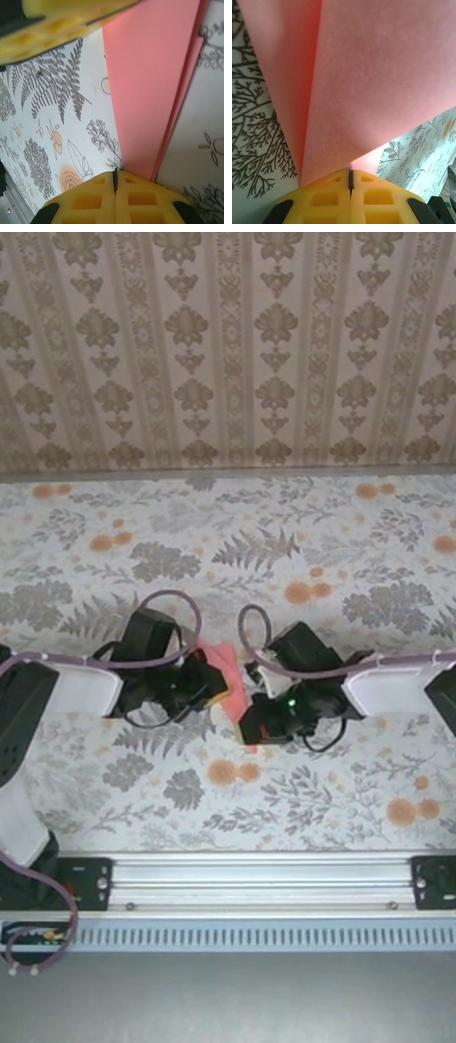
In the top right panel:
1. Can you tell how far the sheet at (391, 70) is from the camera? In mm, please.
59
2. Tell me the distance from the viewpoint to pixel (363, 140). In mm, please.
71
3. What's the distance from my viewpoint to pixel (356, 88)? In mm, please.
61
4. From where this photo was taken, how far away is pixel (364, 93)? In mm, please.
62
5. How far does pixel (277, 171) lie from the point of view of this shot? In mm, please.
61
